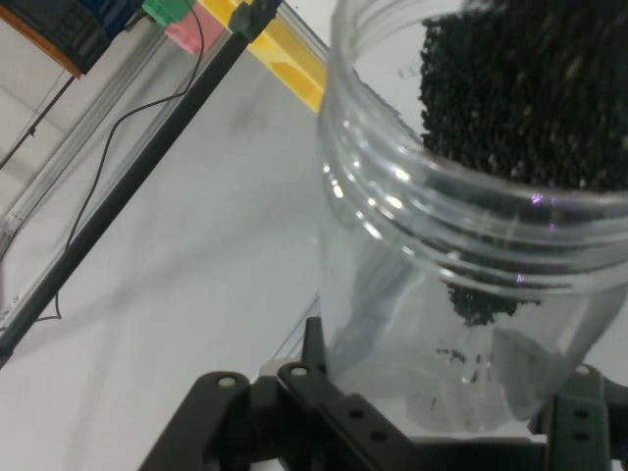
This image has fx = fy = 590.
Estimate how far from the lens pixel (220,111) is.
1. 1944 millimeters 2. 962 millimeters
1. 1944 millimeters
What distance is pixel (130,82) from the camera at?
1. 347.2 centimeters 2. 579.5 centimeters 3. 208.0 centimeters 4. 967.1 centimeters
1. 347.2 centimeters
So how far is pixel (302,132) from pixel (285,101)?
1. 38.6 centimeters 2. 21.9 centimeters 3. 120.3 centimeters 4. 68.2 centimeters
2. 21.9 centimeters
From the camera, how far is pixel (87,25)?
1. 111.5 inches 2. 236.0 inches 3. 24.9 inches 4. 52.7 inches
1. 111.5 inches
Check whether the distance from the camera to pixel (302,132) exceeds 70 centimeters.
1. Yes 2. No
1. Yes
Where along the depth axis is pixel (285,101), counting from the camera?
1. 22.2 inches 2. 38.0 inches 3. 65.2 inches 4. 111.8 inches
3. 65.2 inches
